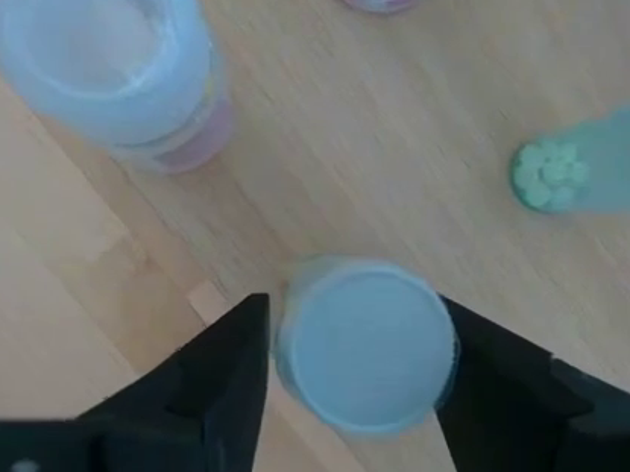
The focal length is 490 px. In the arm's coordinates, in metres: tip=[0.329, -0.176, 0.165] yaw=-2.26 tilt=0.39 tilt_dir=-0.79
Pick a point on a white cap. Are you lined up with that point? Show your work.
White cap: pixel (368, 340)
Spot straight below the gripper: (347, 314)
Gap right in the image ~ -0.002 m
Gap up in the image ~ 0.001 m
Image right, in the arm's axes = (cos(yaw), sin(yaw)) = (cos(-2.26), sin(-2.26)) = (-0.636, -0.772)
Image up, in the arm's axes = (-sin(yaw), cos(yaw)) = (0.772, -0.636)
Move = gap right * image right + gap up * image up = -0.002 * (-0.636, -0.772) + 0.001 * (0.772, -0.636) = (0.002, 0.001) m
Target = tip + move = (0.329, -0.176) + (0.002, 0.001) = (0.331, -0.175) m
Distance to move = sqrt(0.002**2 + 0.001**2) = 0.002 m
Lined up (within 0.02 m)? 0.002 < 0.02, so yes
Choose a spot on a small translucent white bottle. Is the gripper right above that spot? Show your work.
Small translucent white bottle: pixel (105, 53)
Spot straight below the gripper: (347, 314)
Gap right in the image ~ -0.042 m
Gap up in the image ~ 0.045 m
Image right, in the arm's axes = (cos(yaw), sin(yaw)) = (cos(-2.26), sin(-2.26)) = (-0.636, -0.772)
Image up, in the arm's axes = (-sin(yaw), cos(yaw)) = (0.772, -0.636)
Move = gap right * image right + gap up * image up = -0.042 * (-0.636, -0.772) + 0.045 * (0.772, -0.636) = (0.061, 0.004) m
Target = tip + move = (0.329, -0.176) + (0.061, 0.004) = (0.390, -0.172) m
Distance to move = sqrt(0.061**2 + 0.004**2) = 0.061 m
Lined up (within 0.02 m)? 0.061 >= 0.02, so no
